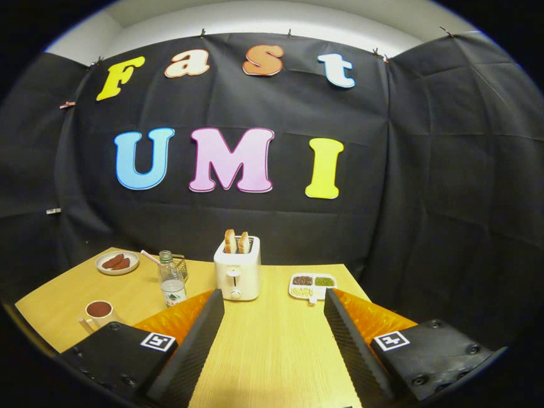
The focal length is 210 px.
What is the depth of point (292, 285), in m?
0.627
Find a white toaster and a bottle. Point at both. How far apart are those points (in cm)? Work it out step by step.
White toaster: pixel (236, 265), depth: about 51.9 cm
Bottle: pixel (171, 284), depth: about 42.1 cm
Difference across the image: about 15.1 cm
Depth difference = 51.9 - 42.1 = 9.8 cm
Total distance = sqrt(difference across the image^2 + depth difference^2) = sqrt(15.1^2 + 9.8^2) = 18.0 cm
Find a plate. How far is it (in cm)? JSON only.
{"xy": [107, 255], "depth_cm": 67.2}
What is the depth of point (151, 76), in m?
0.701
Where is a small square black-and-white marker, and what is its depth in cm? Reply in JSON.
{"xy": [390, 340], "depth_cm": 5.9}
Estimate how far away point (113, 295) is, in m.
0.455
